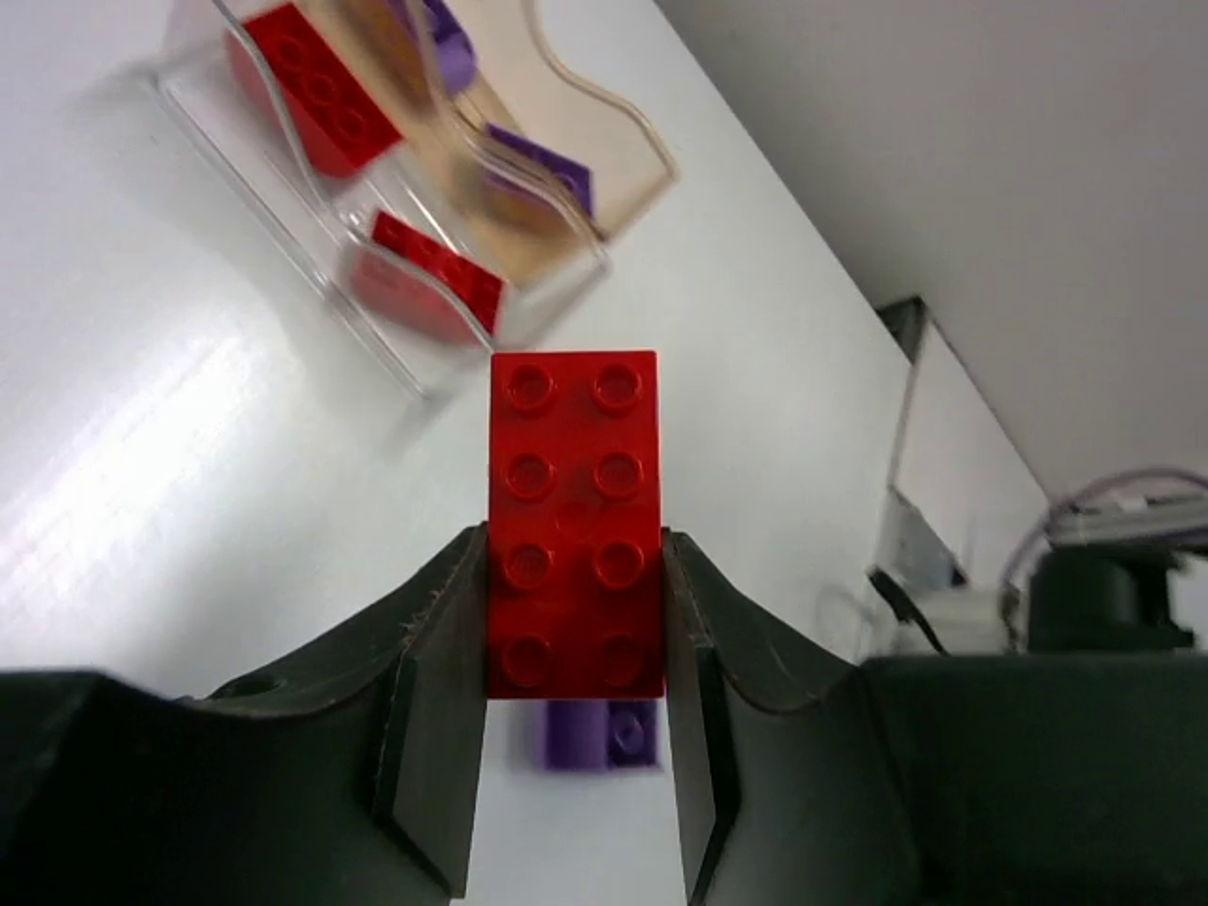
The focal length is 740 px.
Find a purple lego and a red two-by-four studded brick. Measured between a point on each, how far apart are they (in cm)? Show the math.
Purple lego: at (589, 735), depth ≈ 28.8 cm
Red two-by-four studded brick: at (572, 520), depth ≈ 13.0 cm
Offset in the image plane ≈ 9.8 cm
Depth offset = 28.8 - 13.0 = 15.8 cm
Distance = sqrt(offset in the image plane^2 + depth offset^2) = sqrt(9.8^2 + 15.8^2) = 18.6 cm
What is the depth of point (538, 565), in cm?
13.0
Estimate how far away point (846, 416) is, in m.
0.551
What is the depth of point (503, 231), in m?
0.361
